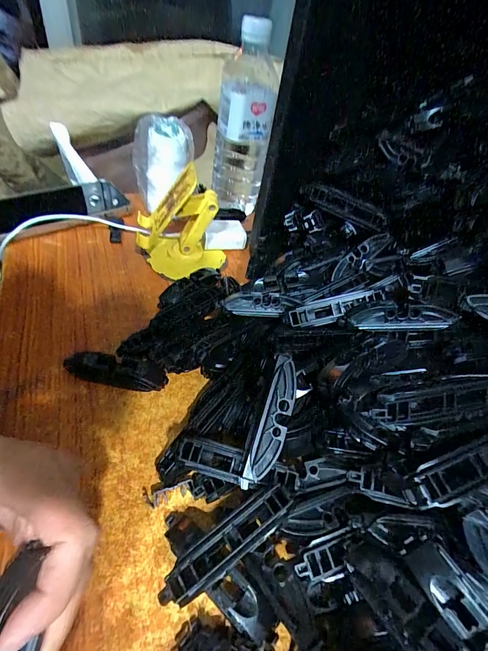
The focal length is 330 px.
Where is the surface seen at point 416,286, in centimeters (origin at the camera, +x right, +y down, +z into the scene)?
(11.5, -2.6, 22.2)

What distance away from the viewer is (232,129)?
16.13 inches

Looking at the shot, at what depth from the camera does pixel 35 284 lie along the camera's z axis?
0.333 metres

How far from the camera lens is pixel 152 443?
0.794 ft

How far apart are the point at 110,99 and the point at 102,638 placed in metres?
0.867

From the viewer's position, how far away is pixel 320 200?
323mm

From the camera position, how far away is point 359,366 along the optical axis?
0.219 metres

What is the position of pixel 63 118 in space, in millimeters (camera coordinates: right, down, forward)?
(-383, -438, 707)

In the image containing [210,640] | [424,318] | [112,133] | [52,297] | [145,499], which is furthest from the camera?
[112,133]

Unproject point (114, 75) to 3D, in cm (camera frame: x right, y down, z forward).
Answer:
(-28.6, -55.0, 73.6)

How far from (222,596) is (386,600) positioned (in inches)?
3.26

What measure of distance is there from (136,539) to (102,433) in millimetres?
75

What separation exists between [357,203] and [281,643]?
0.332 meters

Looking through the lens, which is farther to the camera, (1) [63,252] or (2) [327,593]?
(1) [63,252]

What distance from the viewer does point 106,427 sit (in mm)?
245

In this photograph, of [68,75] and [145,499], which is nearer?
[145,499]

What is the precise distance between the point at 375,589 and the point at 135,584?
12.9 cm

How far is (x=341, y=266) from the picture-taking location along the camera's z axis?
0.327 metres

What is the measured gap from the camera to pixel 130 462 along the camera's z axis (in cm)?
23.2

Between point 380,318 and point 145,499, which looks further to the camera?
point 380,318

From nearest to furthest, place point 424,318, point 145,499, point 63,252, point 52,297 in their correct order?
point 145,499
point 424,318
point 52,297
point 63,252

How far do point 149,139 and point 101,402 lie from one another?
1.004ft

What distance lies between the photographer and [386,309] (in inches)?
9.48
